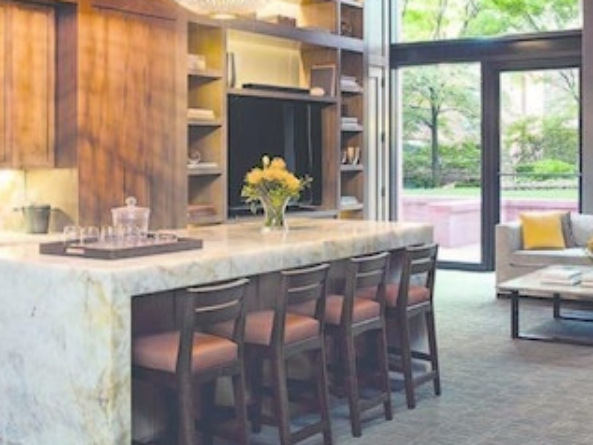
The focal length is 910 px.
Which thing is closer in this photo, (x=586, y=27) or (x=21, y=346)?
(x=21, y=346)

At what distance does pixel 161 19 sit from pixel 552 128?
5265 millimetres

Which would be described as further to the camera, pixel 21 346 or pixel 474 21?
pixel 474 21

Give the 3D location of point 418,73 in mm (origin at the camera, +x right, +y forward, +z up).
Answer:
(1459, 10994, 1793)

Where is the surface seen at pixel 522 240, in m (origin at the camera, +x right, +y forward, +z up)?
(2.11, 8.72, -0.16)

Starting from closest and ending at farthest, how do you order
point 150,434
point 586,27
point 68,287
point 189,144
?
point 68,287 < point 150,434 < point 189,144 < point 586,27

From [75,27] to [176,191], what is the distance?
1487 millimetres

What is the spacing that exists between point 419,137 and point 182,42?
4730mm

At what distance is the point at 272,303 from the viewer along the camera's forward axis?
4.70m

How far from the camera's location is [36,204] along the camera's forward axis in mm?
6220

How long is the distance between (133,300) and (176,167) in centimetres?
298

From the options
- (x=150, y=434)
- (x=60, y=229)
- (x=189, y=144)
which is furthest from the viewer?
(x=189, y=144)

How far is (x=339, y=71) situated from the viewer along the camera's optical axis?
879 cm

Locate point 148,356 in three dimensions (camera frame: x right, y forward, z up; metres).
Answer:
(-0.58, 3.59, -0.52)

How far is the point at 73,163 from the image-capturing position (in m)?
6.00

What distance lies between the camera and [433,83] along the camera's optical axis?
35.7ft

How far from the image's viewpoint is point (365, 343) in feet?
17.8

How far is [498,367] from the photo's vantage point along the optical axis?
6085 mm

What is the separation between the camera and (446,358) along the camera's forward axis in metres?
6.32

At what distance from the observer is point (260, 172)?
5099mm

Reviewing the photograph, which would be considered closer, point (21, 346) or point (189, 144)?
point (21, 346)

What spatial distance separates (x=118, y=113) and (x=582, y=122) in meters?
5.51

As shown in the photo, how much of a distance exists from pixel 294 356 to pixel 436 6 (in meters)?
7.24
